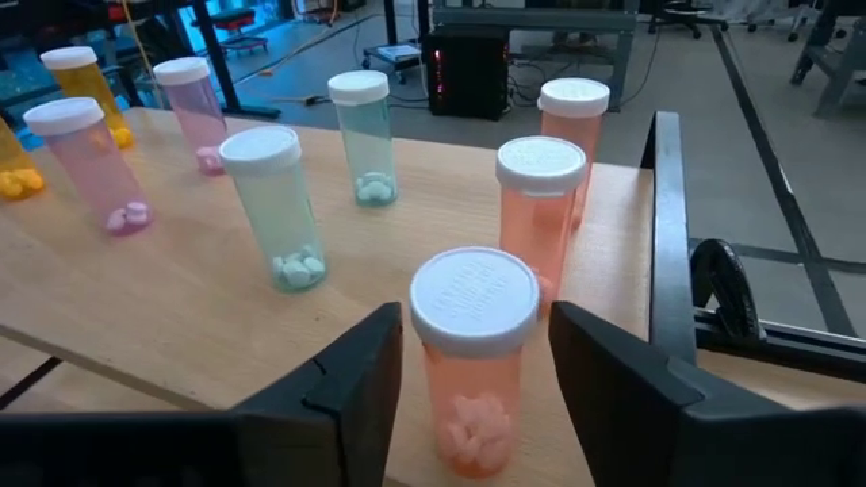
Operator: Turned a quarter turn clockwise, would the pale teal medicine bottle at pixel <260, 153> sit above the pink bottle at pixel <68, 121> in the picture?
Robot: No
Operator: When passing the pale teal medicine bottle at pixel <260, 153> over to the pink bottle at pixel <68, 121>, does the object travel leftward in the photo?
Robot: Yes
